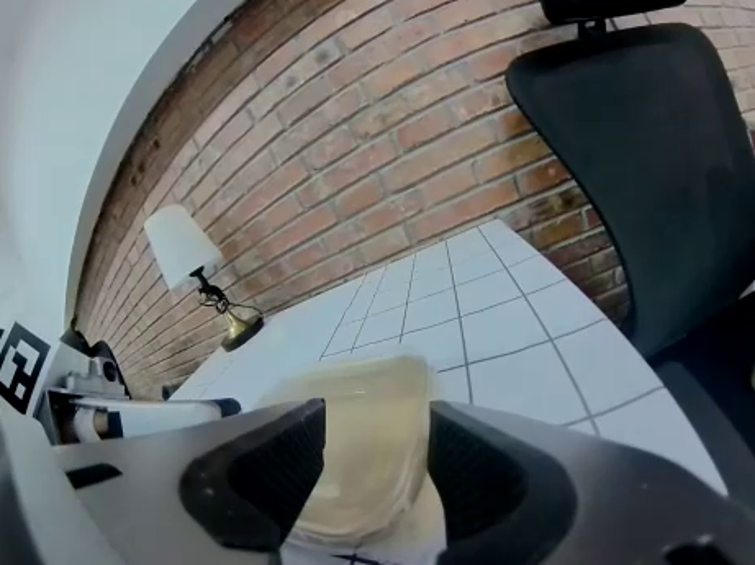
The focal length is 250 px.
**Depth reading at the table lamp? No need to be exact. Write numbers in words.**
Forty-nine centimetres

